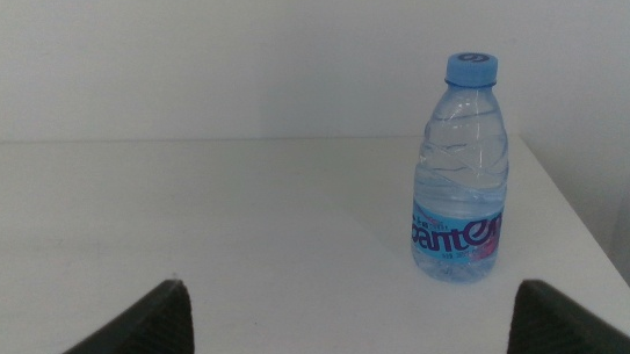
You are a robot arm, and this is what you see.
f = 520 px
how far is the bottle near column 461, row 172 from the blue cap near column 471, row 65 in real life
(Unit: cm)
I get 7.3 cm.
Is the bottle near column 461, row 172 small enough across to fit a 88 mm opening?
yes
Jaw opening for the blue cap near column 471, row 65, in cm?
I'd estimate 3.1 cm.
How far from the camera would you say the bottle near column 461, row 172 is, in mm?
Roughly 362 mm from the viewpoint.
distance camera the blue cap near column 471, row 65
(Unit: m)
Estimated at 0.336 m.
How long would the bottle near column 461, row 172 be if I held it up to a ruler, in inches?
6.5 in end to end.
